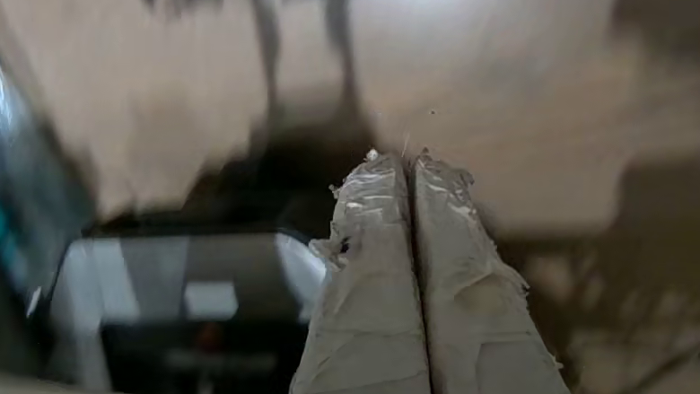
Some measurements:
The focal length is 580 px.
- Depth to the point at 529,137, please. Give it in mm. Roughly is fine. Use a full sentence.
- Relative to the camera, the point at 529,137 sits at a depth of 665 millimetres.
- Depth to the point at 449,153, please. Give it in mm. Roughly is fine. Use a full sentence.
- Relative to the camera, the point at 449,153 sits at a depth of 694 millimetres.
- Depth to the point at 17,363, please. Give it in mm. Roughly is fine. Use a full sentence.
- Relative to the camera, the point at 17,363 sits at a depth of 887 millimetres.
